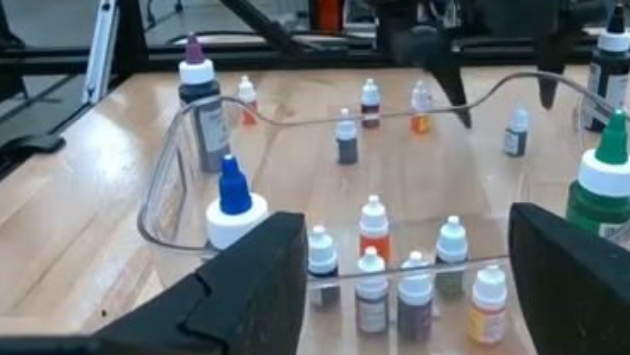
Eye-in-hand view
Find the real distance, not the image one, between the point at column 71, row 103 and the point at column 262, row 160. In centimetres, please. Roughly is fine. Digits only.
40
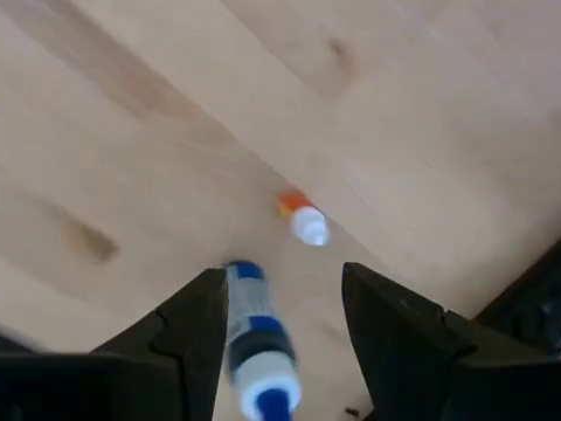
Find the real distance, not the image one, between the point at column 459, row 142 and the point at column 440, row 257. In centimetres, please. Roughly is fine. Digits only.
8
